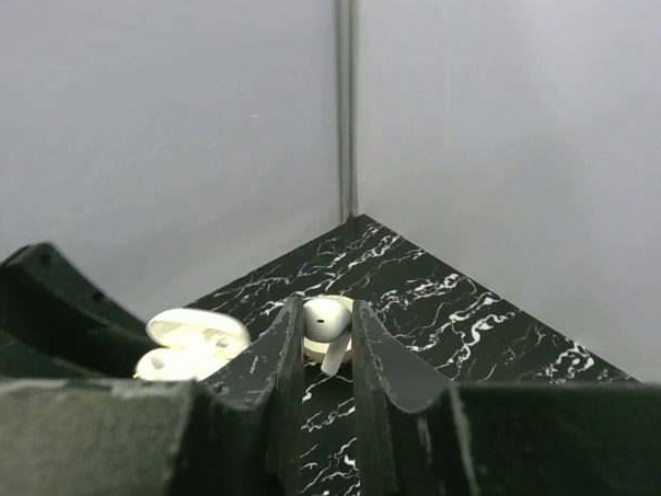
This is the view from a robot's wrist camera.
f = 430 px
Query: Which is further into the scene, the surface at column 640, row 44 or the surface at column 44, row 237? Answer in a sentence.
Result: The surface at column 44, row 237 is further.
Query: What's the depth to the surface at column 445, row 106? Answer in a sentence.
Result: It's 0.675m away.
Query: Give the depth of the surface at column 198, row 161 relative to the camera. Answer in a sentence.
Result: That's 0.704m.
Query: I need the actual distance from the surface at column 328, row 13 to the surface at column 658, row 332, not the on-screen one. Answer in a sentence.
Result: It's about 0.693m.
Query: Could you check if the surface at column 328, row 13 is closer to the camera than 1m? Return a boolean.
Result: true
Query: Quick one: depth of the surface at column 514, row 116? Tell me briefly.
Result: Roughly 0.591m.
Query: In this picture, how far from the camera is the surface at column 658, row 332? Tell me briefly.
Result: Around 0.565m.
